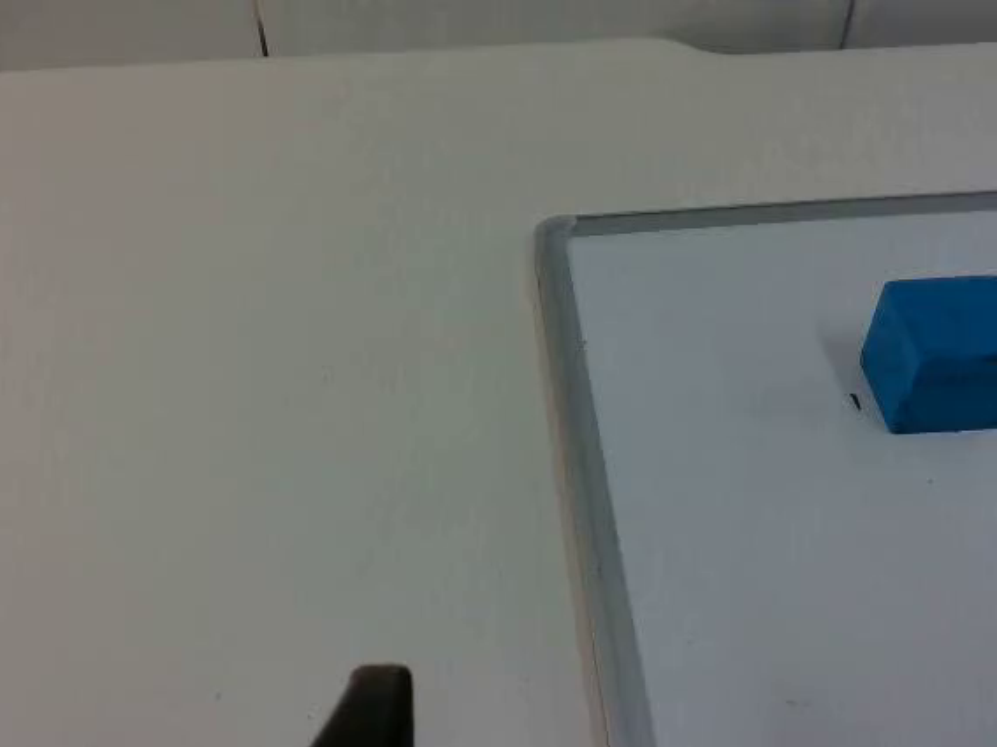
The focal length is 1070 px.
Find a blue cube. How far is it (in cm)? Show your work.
Location: (929, 359)
Edges: (929, 280), (929, 431)
Apparent size = 431 − 280 = 151 px
Real size ≈ 6.7 cm
Distance = focal length × real size / apparent size = 1070 × 6.7 / 151 = 47.5 cm
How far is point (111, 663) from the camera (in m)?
0.431
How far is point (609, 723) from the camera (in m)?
0.409
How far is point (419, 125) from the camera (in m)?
0.678
